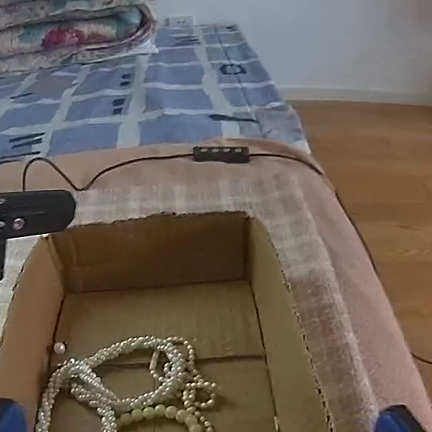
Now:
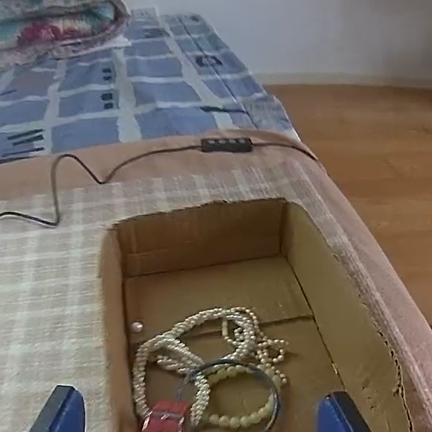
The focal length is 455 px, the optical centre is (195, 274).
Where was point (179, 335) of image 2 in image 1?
[100, 364]
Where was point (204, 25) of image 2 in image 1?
[239, 34]
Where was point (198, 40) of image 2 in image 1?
[228, 49]
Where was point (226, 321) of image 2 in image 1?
[156, 352]
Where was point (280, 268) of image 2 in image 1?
[239, 295]
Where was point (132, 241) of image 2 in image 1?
[72, 252]
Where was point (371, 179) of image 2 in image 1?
[405, 202]
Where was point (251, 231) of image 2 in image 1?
[207, 249]
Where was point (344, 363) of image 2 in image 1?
[286, 419]
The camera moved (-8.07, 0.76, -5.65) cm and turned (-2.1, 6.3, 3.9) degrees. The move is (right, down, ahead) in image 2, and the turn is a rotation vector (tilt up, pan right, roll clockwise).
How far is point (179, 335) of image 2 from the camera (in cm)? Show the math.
Match in image 1: (100, 364)
Lens distortion: small
Corrected for the turn = (100, 364) rotated by (2.1, -6.3, -3.9) degrees = (53, 357)
Parallax in x = 53 - 179 = -126 px
Pixels from centre = 53 - 195 = -142 px
Depth = (focal length * move right - pixels from centre * move ahead) / parallax = (455 * (-8.07) - (-142) * (-5.65)) / (-126) = (-3671.85 - 802.3) / (-126) = -4474.15 / (-126) = 35.5 cm
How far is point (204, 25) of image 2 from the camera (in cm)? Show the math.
Match in image 1: (239, 34)
Lens distortion: too large to triangulate
Estimated depth ≈ 124.6 cm
